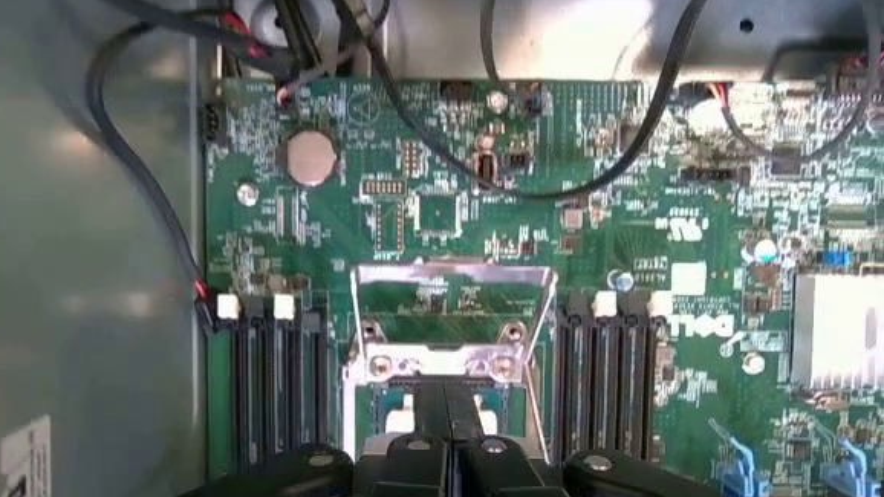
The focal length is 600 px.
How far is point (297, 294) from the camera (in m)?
0.232
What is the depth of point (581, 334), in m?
0.227
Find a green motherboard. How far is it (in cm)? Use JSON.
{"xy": [325, 190], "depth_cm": 23.0}
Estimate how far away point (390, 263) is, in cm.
23.0
